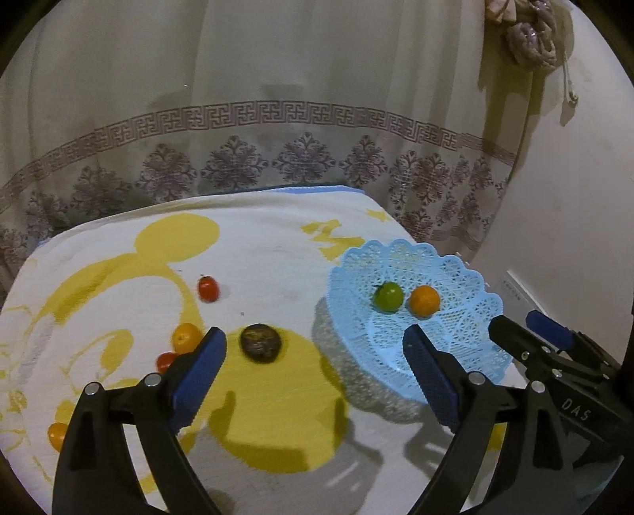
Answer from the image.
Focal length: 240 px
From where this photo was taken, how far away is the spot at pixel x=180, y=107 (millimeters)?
The spot at pixel x=180, y=107 has a depth from the camera of 340 mm.

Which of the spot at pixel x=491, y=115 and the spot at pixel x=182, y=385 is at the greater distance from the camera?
Comparing the spot at pixel x=491, y=115 with the spot at pixel x=182, y=385, the object at greater depth is the spot at pixel x=491, y=115.

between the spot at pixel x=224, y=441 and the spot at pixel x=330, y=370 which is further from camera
Between the spot at pixel x=224, y=441 and the spot at pixel x=330, y=370, the greater distance from the camera belongs to the spot at pixel x=330, y=370.

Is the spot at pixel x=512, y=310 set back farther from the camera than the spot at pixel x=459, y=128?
Yes.

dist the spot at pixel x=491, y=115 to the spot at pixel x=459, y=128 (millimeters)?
Measured point to point, the spot at pixel x=491, y=115 and the spot at pixel x=459, y=128 are 329 mm apart.

